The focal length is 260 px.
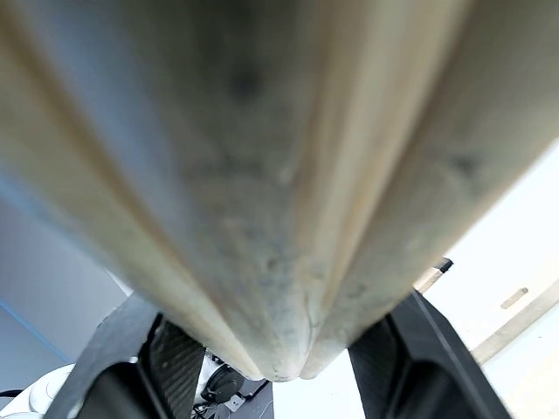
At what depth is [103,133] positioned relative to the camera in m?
0.040

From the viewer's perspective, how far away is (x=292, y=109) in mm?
38

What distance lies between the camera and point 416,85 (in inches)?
1.46

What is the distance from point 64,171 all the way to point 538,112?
71 millimetres

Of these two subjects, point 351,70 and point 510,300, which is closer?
point 351,70

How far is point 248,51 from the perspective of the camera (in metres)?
0.034

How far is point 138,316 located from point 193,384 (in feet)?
0.089

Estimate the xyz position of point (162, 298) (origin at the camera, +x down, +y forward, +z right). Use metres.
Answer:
(0.017, 0.061, -0.026)

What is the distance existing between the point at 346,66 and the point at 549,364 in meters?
0.341

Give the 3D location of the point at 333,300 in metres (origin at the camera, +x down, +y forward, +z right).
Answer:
(0.018, 0.063, 0.013)

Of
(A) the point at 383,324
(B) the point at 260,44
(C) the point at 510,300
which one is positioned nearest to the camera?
(B) the point at 260,44

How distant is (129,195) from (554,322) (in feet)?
1.242

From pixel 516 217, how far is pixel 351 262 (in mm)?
485

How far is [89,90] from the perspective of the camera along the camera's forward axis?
0.037 metres

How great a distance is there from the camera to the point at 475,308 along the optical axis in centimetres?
33.5

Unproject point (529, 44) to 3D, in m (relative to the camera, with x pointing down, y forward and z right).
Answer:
(-0.023, 0.034, 0.033)

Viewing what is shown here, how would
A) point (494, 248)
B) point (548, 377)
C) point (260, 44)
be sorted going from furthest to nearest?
1. point (494, 248)
2. point (548, 377)
3. point (260, 44)

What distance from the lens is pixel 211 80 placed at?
0.117ft

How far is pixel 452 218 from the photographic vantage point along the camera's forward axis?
0.157 ft

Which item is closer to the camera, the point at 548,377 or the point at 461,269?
the point at 548,377

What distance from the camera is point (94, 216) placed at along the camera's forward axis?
0.045m

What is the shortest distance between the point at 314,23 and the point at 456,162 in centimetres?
2.9

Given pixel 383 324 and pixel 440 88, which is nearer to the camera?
pixel 440 88
